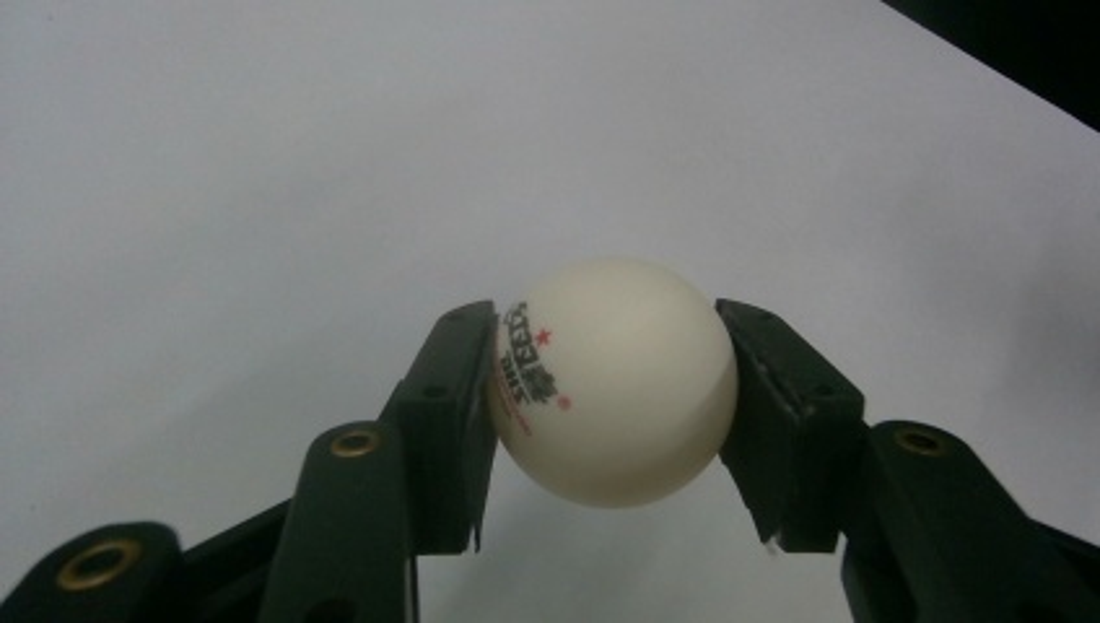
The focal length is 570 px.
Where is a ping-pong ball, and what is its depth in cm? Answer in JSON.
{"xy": [613, 382], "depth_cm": 6.6}
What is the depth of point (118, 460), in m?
0.14
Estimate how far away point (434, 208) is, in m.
0.20
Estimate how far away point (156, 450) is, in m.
0.14
